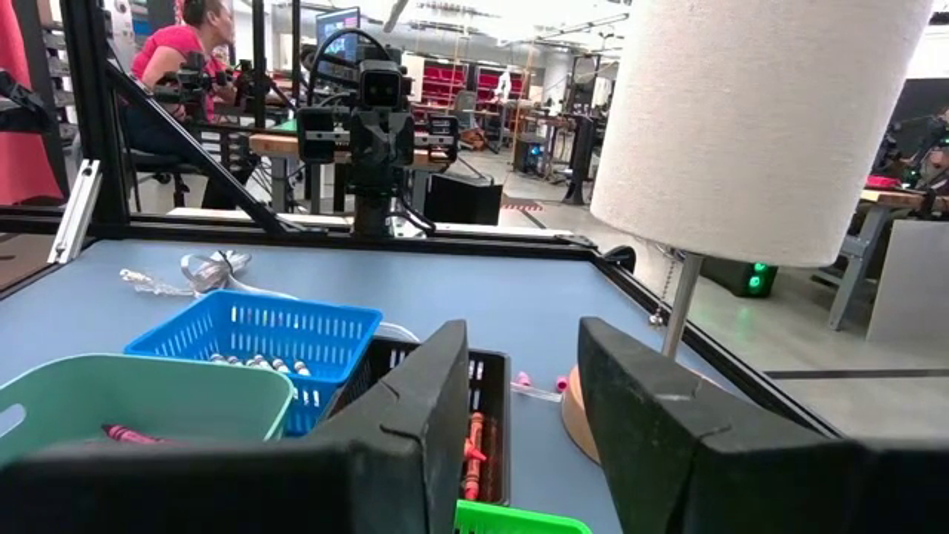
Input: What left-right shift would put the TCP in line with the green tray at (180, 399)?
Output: Left by 20.6 centimetres.
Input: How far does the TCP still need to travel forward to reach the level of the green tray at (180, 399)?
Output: About 17.0 centimetres.
